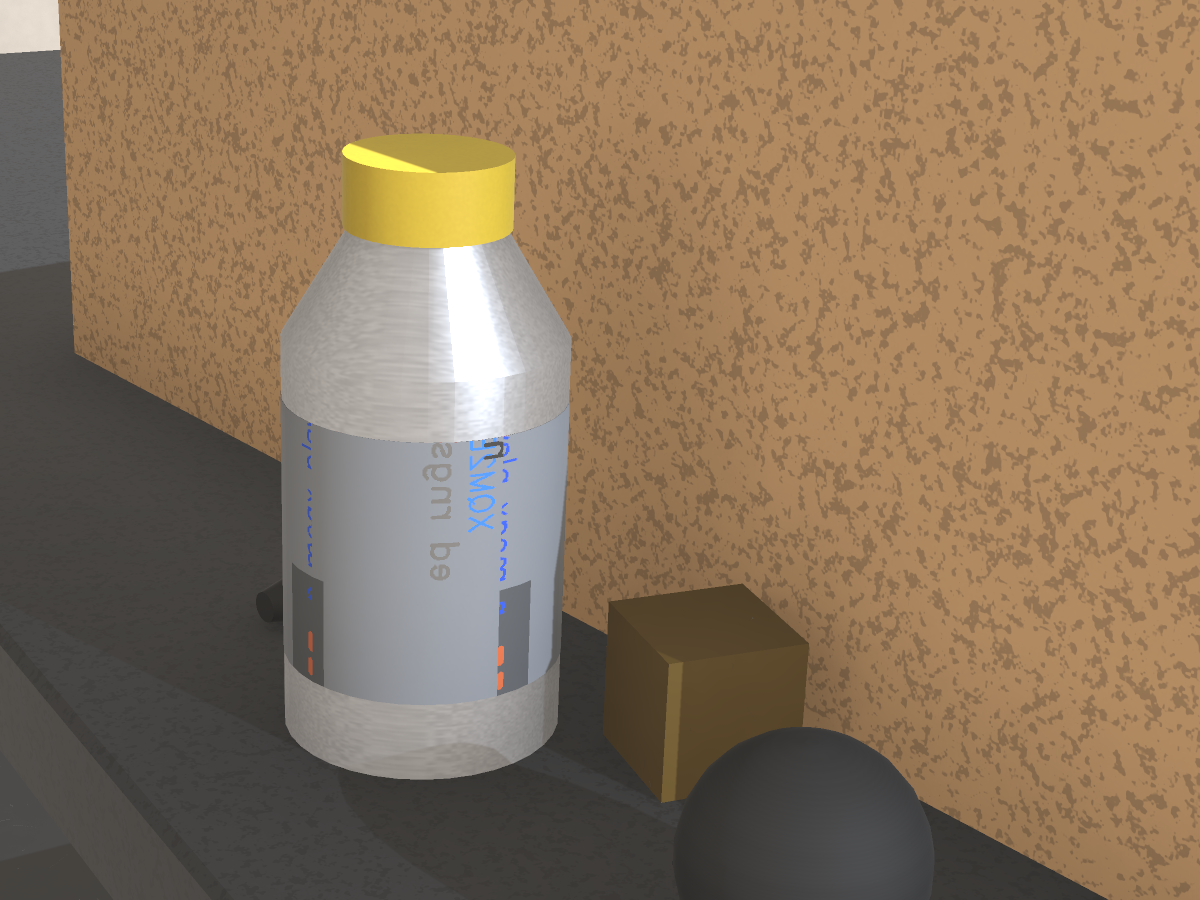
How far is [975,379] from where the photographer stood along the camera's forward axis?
0.365 meters

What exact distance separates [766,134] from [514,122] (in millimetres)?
72

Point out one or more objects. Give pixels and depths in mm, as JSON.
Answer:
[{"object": "bottle", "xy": [424, 473], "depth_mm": 374}]

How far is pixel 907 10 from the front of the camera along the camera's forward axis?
360 millimetres

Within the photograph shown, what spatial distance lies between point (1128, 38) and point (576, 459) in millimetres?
161

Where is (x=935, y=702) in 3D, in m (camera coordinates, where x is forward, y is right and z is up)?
(0.387, 0.059, -0.045)

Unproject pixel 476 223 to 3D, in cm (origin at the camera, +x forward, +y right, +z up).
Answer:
(37.3, -2.1, 3.8)

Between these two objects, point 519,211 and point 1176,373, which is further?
point 519,211

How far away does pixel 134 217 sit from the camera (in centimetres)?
57.2

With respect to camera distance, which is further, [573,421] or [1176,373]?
[573,421]

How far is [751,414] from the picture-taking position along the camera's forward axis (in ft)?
1.340

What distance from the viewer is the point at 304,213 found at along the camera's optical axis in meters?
0.510

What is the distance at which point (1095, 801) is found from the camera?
1.195 ft

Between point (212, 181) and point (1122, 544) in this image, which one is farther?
point (212, 181)

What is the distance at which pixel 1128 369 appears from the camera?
0.341 m

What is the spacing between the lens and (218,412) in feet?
1.834

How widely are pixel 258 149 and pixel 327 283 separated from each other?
0.490 feet

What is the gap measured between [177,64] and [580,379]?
159mm
